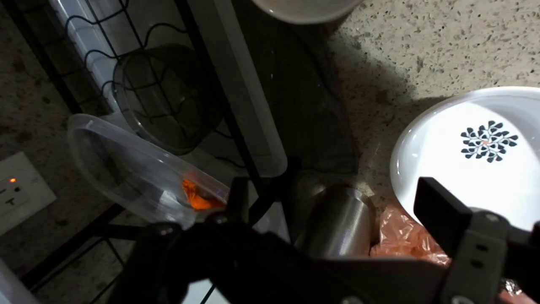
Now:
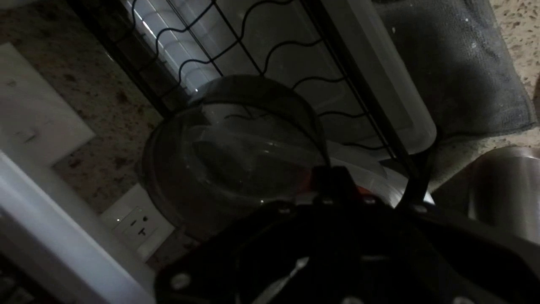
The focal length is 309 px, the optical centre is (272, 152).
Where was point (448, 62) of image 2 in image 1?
[306, 112]
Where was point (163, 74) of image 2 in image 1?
[70, 54]
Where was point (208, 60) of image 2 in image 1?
[113, 55]
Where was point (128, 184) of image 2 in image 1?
[5, 152]
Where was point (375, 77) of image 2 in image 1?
[246, 110]
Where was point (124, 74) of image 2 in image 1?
[27, 44]
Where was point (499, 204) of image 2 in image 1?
[319, 227]
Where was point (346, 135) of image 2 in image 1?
[222, 151]
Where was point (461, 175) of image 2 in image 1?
[312, 200]
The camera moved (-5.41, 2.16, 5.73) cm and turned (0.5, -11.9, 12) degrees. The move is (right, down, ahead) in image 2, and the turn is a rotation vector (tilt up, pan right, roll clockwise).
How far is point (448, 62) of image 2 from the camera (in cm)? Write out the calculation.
In image 1: (306, 112)
Lens distortion: small
Corrected for the turn = (306, 112) rotated by (-0.5, 11.9, -12) degrees = (363, 100)
Disparity in x = 363 - 448 = -85 px
Pixels from centre = 363 - 272 = 91 px
Depth = (focal length * move right - pixels from centre * move ahead) / disparity = (309 * (-5.41) - 91 * 5.73) / (-85) = (-1671.69 - 521.43) / (-85) = -2193.12 / (-85) = 25.8 cm
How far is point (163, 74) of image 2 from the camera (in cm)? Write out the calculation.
In image 1: (70, 54)
Lens distortion: small
Corrected for the turn = (70, 54) rotated by (-0.5, 11.9, -12) degrees = (138, 100)
Disparity in y = 100 - 74 = 26 px
Pixels from centre = 100 - 152 = -52 px
Depth = (focal length * move down - pixels from centre * move ahead) / disparity = (309 * 2.16 - (-52) * 5.73) / 26 = (667.44 - (-297.96)) / 26 = 965.4 / 26 = 37.1 cm
